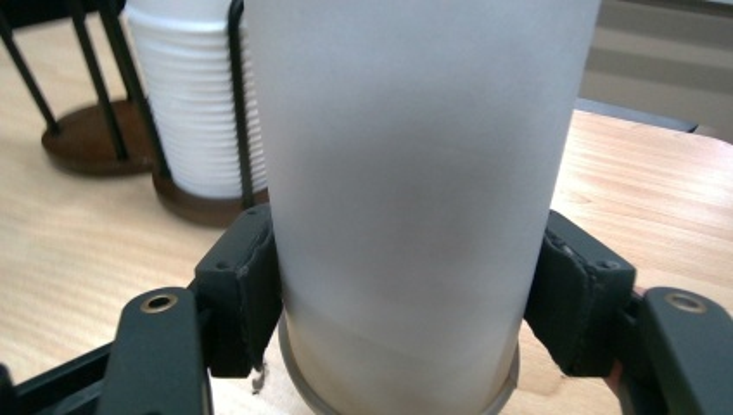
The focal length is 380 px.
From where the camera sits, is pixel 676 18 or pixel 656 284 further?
pixel 676 18

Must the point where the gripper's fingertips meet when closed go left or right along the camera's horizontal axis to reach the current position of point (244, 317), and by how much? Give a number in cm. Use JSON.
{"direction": "left", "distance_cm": 3.0}

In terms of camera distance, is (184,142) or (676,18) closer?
(184,142)

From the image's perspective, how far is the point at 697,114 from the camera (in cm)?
130.1

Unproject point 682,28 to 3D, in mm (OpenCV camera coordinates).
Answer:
(997, -562, 1176)

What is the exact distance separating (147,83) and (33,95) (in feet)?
0.390

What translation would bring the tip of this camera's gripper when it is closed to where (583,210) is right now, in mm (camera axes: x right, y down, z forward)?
(153, -4, 165)

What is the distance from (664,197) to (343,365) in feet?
1.112

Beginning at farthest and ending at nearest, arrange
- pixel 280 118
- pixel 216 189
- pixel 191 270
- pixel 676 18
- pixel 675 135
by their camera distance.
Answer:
1. pixel 676 18
2. pixel 675 135
3. pixel 216 189
4. pixel 191 270
5. pixel 280 118

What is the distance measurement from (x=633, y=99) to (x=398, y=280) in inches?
64.62

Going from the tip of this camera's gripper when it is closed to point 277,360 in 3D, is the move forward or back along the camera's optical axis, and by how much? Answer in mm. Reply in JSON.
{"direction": "forward", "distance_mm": 54}

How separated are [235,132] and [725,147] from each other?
0.478 meters

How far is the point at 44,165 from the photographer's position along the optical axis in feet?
0.842

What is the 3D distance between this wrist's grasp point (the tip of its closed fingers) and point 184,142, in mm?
151

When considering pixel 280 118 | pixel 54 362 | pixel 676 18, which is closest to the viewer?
pixel 280 118

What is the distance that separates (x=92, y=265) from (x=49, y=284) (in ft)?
0.062

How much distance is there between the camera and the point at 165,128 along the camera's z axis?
211mm

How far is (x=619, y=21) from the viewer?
1215 mm

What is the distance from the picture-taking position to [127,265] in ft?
0.651

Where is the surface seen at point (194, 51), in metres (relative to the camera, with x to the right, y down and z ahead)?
(-0.079, -0.072, 0.173)

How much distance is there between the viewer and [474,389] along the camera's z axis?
7.6 centimetres

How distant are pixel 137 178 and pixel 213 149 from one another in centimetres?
8.7

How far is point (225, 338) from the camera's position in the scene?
0.064 m

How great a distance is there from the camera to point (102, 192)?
240 millimetres

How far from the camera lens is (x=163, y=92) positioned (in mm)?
192

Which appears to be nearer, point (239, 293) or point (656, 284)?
point (239, 293)

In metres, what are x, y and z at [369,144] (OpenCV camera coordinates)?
(0.000, -0.008, 0.048)
